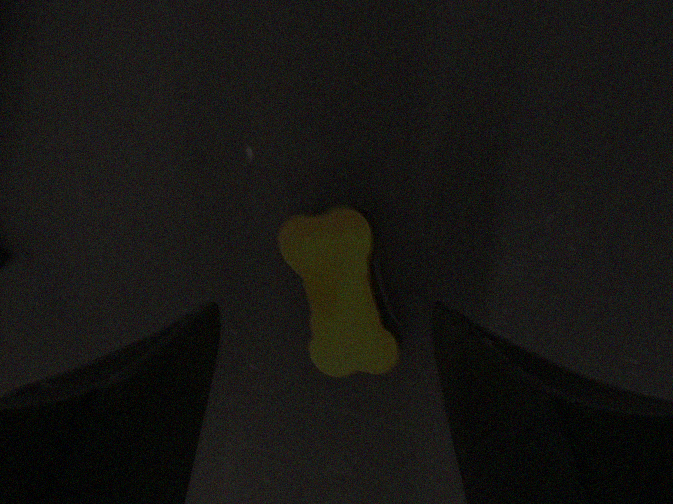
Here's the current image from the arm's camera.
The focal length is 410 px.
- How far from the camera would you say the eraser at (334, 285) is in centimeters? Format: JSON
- {"estimate_cm": 16.6}
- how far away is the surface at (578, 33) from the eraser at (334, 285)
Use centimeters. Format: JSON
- {"estimate_cm": 12.5}
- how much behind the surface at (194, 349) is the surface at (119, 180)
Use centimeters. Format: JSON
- {"estimate_cm": 8.8}
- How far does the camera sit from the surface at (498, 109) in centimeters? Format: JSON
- {"estimate_cm": 15.2}
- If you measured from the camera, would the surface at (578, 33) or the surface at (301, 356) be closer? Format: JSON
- {"estimate": "surface at (578, 33)"}
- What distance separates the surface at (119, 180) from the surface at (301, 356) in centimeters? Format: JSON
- {"estimate_cm": 12.6}
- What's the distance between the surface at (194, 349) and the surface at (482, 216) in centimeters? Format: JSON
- {"estimate_cm": 11.7}
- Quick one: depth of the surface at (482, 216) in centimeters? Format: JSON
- {"estimate_cm": 16.4}
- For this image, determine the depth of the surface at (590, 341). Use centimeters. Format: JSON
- {"estimate_cm": 16.5}
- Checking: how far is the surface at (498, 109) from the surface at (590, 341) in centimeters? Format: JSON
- {"estimate_cm": 10.0}
